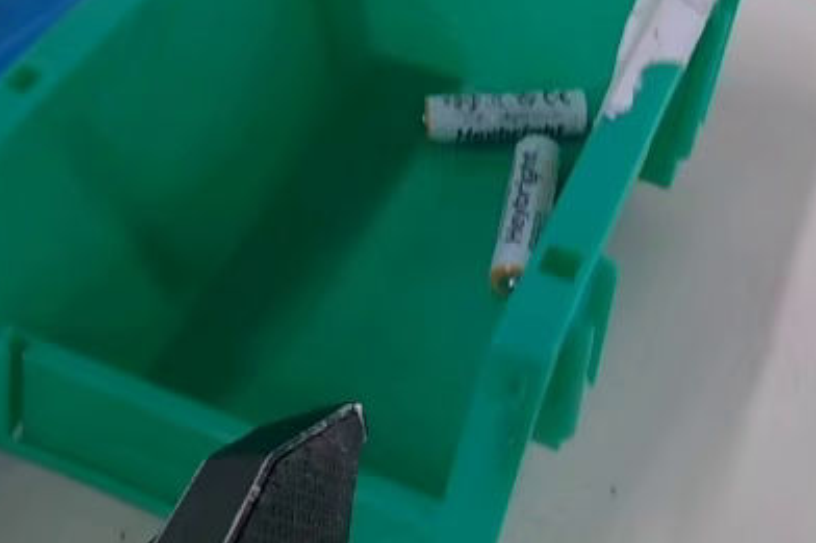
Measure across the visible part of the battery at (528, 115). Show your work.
Physical size ≈ 4.9 cm
Edge pixels: (425, 119), (585, 114)
Apparent size = √((585 - 425)² + (119 - 114)²) = 160 px
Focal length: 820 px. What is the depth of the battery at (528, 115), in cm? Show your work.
Depth = focal length · physical size / apparent size = 820 · 4.9 / 160 = 25.1 cm
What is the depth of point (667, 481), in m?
0.215
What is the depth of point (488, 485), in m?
0.145
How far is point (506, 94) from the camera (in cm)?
25.3
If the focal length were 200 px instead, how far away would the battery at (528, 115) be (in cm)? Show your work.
Depth = focal length · physical size / apparent size = 200 · 4.9 / 160 = 6.1 cm
